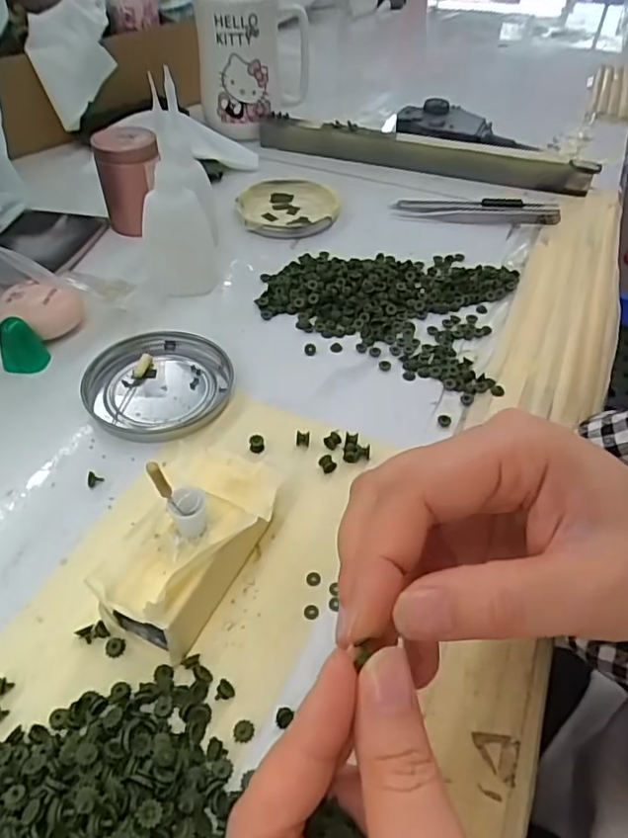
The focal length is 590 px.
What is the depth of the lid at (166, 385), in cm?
32.8
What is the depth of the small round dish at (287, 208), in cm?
47.4
